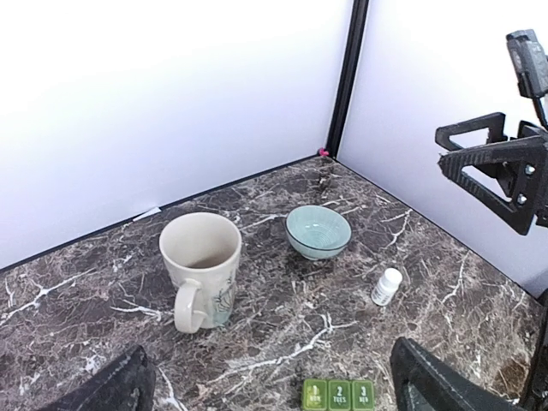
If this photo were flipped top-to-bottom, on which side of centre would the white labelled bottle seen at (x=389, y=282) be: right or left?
right
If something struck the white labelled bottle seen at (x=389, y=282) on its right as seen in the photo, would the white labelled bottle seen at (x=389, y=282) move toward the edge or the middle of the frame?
the middle
